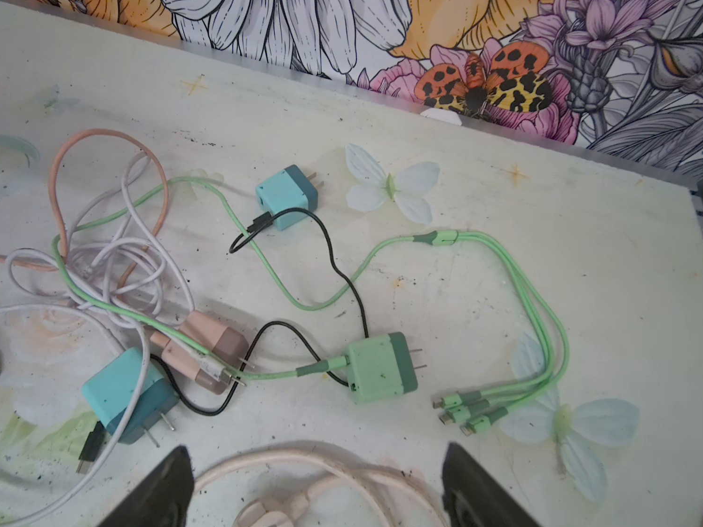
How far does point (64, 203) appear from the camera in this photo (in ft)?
0.873

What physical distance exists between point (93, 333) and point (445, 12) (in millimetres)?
437

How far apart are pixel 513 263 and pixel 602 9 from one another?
0.238 metres

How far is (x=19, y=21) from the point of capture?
362mm

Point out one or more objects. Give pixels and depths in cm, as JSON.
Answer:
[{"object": "pale pink three-pin plug", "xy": [265, 525], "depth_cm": 17.1}, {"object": "green charger", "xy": [383, 367], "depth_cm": 22.4}]

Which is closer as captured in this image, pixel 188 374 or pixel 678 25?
pixel 188 374

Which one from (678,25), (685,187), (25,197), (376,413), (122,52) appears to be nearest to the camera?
(376,413)

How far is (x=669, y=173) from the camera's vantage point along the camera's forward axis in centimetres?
44.9

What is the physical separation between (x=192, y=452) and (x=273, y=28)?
0.434m

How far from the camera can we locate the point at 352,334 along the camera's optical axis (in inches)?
10.26

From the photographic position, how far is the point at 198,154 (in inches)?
12.45

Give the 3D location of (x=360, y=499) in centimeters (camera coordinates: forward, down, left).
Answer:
(21.0, 15.2, -0.5)

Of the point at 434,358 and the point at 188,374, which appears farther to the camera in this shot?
the point at 434,358

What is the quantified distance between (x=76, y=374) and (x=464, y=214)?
0.363 meters

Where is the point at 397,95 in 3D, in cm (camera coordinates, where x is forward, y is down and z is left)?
(43.6, -20.4, -5.7)

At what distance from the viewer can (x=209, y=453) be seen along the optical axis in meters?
0.203

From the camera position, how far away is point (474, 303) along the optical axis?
29.5 cm

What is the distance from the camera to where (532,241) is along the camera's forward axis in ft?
1.112
